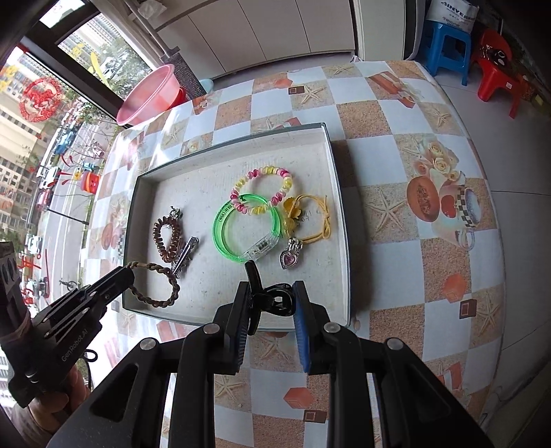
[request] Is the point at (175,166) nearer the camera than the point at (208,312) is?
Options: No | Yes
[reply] No
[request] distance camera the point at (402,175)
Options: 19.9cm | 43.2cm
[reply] 19.9cm
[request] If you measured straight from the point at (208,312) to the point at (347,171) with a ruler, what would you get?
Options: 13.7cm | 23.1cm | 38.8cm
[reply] 23.1cm
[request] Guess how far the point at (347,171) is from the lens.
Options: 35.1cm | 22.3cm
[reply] 22.3cm
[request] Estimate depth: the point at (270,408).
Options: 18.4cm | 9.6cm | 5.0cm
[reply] 18.4cm
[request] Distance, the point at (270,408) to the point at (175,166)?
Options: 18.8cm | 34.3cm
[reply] 34.3cm
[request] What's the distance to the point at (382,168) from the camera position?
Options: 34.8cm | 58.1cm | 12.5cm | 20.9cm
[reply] 20.9cm
